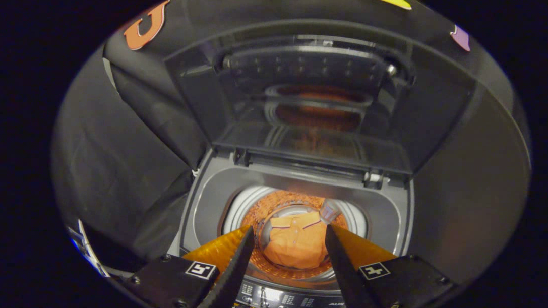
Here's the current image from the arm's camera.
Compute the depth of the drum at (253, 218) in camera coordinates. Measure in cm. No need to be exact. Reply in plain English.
About 29 cm.
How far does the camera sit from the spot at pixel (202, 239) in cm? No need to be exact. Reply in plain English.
Close to 23 cm.
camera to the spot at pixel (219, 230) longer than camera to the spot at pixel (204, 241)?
Yes.
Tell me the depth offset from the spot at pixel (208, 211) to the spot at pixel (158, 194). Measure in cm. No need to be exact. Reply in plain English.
About 60 cm further away.
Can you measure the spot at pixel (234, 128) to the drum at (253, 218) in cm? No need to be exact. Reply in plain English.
Somewhere around 19 cm.
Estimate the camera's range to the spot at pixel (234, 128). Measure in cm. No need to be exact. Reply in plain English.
Depth: 24 cm.
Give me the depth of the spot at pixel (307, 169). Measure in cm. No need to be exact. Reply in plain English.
Roughly 24 cm.
